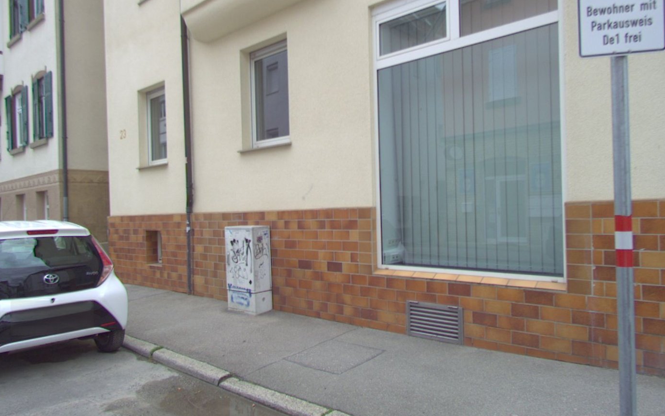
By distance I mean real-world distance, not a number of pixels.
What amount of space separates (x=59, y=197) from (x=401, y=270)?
10.1m

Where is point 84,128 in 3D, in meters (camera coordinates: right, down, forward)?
(-6.51, -2.02, 12.26)

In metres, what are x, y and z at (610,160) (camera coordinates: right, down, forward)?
(2.20, -0.36, 3.93)

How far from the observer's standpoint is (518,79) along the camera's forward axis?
15.6 ft

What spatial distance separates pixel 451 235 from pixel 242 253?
2.72 meters

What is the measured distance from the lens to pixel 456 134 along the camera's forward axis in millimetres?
5257

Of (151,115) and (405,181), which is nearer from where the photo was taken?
(405,181)

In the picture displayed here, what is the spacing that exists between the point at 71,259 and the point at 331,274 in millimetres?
2847

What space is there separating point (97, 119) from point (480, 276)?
1142 cm

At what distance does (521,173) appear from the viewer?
475cm

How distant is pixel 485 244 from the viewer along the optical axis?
5051mm

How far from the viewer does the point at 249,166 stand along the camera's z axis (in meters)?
6.80

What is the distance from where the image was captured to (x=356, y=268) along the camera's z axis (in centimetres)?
551

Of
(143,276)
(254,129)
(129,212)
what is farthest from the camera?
(129,212)

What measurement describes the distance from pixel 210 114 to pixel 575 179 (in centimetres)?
528

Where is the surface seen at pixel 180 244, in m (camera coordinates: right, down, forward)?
(-2.56, 0.59, 7.93)

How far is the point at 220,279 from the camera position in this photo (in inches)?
283

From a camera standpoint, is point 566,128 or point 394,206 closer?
point 566,128

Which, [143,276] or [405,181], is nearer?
[405,181]

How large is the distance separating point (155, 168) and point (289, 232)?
3.65m

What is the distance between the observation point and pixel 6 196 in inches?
575

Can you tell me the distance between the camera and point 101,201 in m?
12.6

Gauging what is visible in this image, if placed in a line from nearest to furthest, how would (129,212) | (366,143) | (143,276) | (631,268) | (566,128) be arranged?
(631,268)
(566,128)
(366,143)
(143,276)
(129,212)
